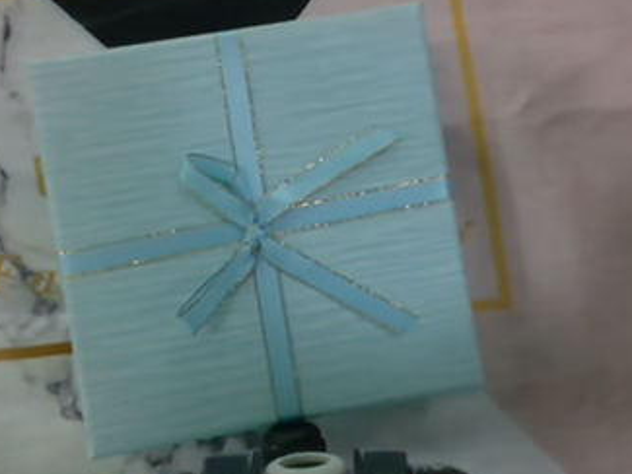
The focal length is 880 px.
the light-blue ribboned gift box est. width (cm)	15.4
the light-blue ribboned gift box camera range (cm)	34.2
